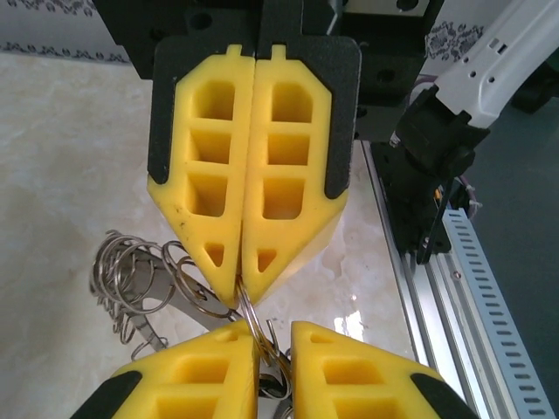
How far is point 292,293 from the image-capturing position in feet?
1.235

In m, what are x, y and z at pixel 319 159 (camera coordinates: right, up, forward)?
(0.011, 0.013, 0.083)

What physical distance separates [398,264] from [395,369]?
37.6 centimetres

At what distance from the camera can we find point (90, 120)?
492mm

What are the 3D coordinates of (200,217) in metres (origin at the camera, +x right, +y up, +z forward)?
(-0.018, -0.001, 0.085)

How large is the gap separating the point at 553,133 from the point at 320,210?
0.759 meters

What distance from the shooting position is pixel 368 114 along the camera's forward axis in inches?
5.15

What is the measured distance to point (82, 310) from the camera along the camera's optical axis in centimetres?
33.6

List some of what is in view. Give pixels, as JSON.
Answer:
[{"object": "keyring", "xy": [251, 319]}, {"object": "keys", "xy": [131, 288]}]

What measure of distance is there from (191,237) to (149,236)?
0.333 m

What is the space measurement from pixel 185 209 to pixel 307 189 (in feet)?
0.101

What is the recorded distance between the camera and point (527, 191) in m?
0.526

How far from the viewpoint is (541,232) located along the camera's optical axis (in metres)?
0.480

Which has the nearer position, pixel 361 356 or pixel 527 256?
pixel 361 356

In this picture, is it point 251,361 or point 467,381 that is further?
point 467,381

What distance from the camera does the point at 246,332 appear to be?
82 mm

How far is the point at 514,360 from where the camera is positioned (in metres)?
0.363
